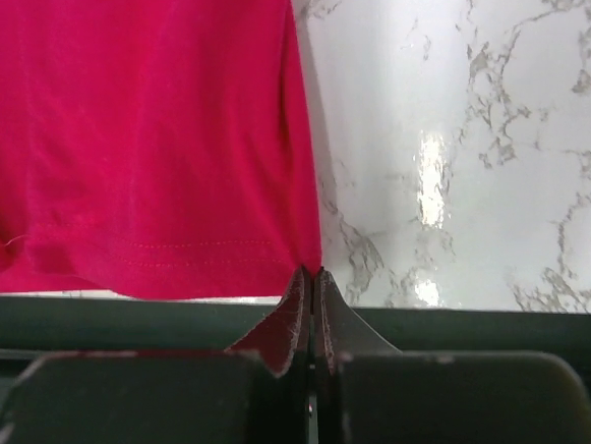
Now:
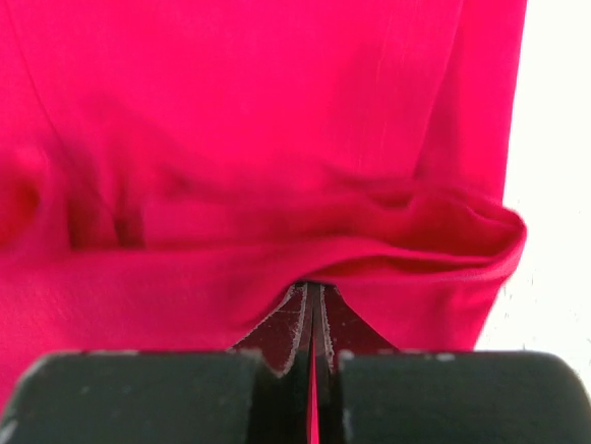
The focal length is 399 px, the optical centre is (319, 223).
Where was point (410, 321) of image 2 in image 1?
out of view
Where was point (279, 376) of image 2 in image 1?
on the gripper
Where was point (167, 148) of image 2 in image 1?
out of view
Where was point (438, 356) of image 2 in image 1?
on the gripper
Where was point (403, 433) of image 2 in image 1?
on the gripper
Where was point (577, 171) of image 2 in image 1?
out of view
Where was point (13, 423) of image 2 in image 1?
on the gripper
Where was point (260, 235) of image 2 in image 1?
out of view
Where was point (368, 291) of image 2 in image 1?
out of view
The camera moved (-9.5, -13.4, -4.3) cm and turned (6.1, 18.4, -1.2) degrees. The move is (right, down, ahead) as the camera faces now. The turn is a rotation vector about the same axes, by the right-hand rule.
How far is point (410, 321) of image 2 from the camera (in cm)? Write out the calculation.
Match in image 1: out of view, so can't triangulate
Depth by eye ~ 16.1 cm
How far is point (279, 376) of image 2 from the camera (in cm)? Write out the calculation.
Match in image 1: it moves with the camera, so can't triangulate
Depth by eye ~ 4.2 cm
